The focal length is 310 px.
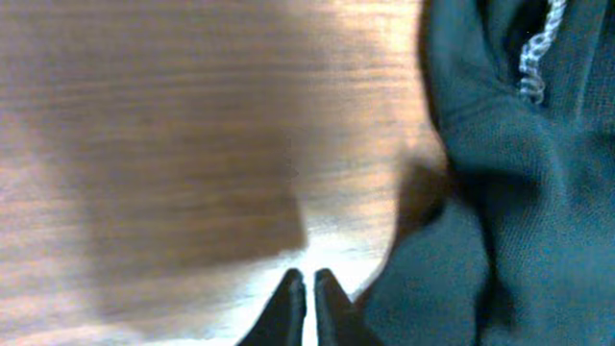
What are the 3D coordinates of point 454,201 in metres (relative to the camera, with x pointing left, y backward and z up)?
(-0.055, -0.118, -0.011)

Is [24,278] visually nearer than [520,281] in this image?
Yes

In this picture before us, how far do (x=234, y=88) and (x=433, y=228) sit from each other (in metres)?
0.086

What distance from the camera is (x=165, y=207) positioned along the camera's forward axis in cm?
9.8

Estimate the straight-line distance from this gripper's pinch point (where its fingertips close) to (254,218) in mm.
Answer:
27

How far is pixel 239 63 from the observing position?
0.099 meters

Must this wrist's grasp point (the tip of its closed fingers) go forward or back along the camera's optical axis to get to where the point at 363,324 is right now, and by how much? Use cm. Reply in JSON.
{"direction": "back", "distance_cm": 3.4}

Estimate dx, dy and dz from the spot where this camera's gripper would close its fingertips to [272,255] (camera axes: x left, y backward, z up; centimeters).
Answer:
(1.2, -1.3, 0.5)

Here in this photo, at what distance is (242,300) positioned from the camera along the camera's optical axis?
4.21 inches

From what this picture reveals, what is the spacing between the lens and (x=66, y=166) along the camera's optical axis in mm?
91

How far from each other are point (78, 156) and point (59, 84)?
2.1 centimetres

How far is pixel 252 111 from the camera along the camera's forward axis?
0.332 ft

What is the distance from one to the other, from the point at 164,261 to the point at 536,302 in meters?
0.140

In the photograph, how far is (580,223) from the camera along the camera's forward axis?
124 millimetres

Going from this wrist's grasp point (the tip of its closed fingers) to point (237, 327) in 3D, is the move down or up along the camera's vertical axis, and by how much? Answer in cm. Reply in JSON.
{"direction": "down", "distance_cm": 2.0}

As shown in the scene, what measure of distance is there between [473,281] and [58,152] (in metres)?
0.146

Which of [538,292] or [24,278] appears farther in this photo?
[538,292]

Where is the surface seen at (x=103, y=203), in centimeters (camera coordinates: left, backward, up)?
(6.3, -9.4, -0.9)

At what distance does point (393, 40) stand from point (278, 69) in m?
0.043

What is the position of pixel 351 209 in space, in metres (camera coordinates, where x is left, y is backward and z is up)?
(-0.015, -0.112, -0.013)

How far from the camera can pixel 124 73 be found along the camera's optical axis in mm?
92

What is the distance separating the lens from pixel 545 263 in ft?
0.393

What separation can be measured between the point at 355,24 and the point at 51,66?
93 millimetres

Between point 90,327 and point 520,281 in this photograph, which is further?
point 520,281

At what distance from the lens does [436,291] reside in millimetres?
116
